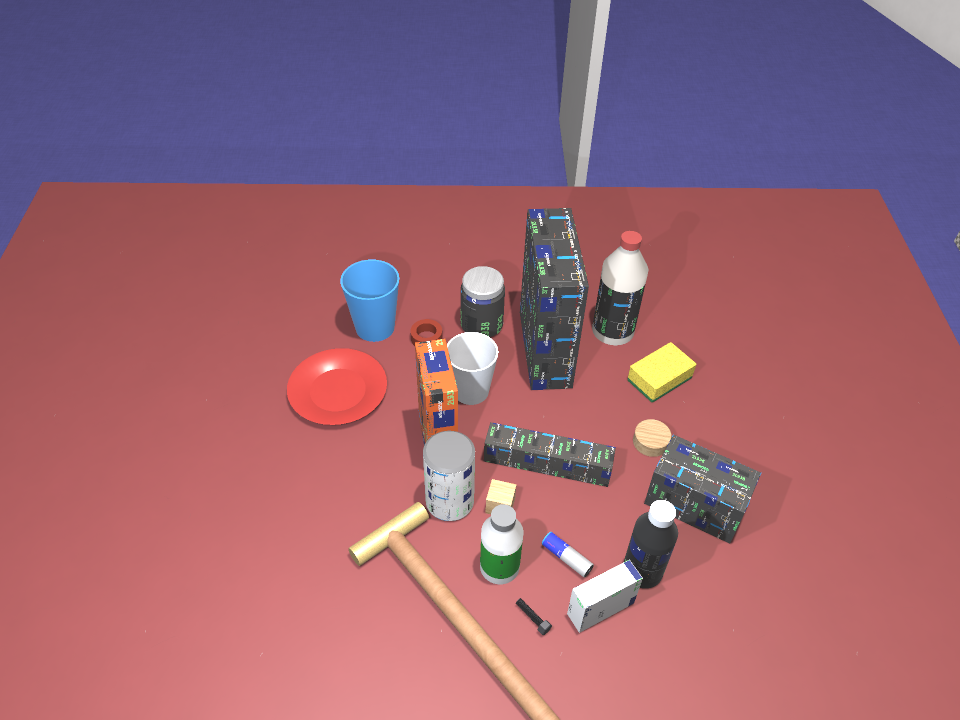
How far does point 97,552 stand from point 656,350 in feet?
2.75

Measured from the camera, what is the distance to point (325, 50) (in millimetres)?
3439

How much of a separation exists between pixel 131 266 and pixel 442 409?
0.70 m

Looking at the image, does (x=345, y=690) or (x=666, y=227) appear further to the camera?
(x=666, y=227)

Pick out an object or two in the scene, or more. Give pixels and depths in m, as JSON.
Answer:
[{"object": "battery", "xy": [567, 554], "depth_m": 1.082}, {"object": "hammer", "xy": [450, 606], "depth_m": 1.027}]

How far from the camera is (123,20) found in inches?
140.73

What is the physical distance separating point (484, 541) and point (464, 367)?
33.7 centimetres

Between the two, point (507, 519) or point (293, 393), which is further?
point (293, 393)

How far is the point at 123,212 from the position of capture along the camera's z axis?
1.55 m

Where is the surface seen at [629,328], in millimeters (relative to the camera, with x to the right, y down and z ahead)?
(236, -50, 1331)

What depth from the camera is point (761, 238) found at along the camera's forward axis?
1534mm

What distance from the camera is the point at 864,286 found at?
145.5cm

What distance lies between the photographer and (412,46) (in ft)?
11.40

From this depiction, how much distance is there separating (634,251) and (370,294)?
16.73 inches

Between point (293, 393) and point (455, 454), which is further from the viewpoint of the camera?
point (293, 393)

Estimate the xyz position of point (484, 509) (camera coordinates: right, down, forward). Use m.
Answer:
(0.006, 0.203, 1.147)

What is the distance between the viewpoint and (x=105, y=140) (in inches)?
117.97

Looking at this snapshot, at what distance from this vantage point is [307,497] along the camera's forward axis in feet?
3.79
